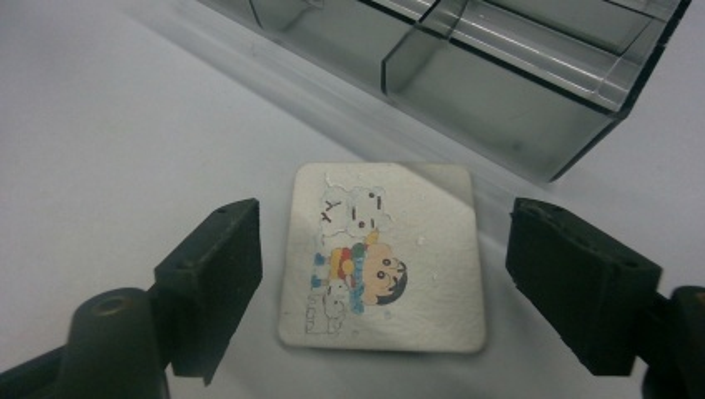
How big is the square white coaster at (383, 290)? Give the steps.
Physical size ≈ 5.7 cm
Edges: (288, 254), (477, 259)
Size in pixels = √((477 - 288)² + (259 - 254)²) = 189 px
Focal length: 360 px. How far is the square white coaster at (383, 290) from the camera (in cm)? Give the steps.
Depth = focal length × physical size / size in pixels = 360 × 5.7 / 189 = 10.9 cm
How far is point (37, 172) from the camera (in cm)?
13.5
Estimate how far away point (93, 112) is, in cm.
14.5
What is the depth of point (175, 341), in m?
0.059
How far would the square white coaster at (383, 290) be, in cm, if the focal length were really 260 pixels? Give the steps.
Depth = focal length × physical size / size in pixels = 260 × 5.7 / 189 = 7.8 cm
